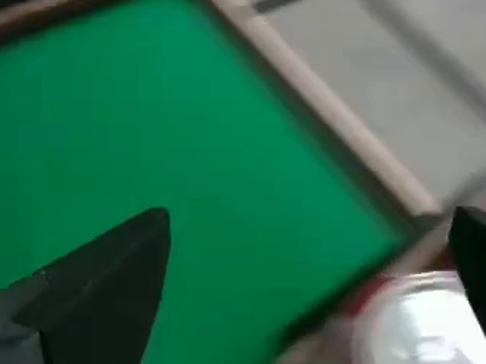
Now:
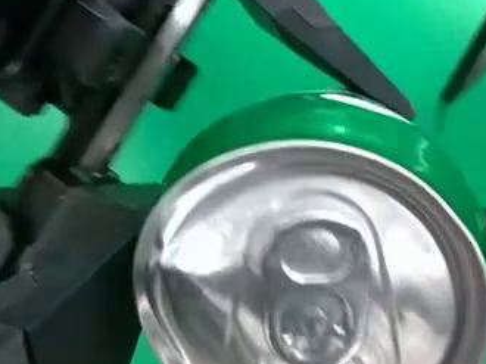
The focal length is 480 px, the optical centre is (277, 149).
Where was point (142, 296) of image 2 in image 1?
moved
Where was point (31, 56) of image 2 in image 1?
out of view
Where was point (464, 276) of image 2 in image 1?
moved
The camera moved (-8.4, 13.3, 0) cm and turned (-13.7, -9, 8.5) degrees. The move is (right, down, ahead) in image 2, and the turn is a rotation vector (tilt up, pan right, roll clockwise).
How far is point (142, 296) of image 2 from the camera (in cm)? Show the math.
In image 1: it moved, so can't triangulate
Depth: about 8.1 cm
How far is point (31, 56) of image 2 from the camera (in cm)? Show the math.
In image 1: out of view, so can't triangulate
Depth: about 13.2 cm
